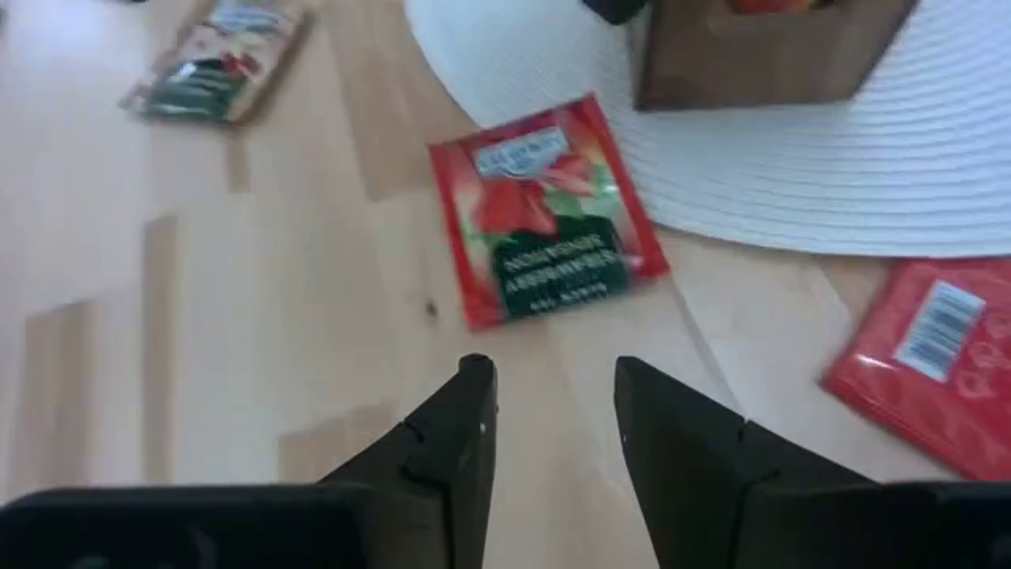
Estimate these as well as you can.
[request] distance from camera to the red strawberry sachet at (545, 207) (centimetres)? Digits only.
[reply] 17.5
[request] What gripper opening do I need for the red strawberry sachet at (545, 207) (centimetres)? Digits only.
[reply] 6.6
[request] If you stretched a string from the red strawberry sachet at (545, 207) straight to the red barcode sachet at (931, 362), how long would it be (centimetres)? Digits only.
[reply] 12.0
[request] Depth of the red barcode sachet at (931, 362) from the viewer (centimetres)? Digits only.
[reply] 14.0
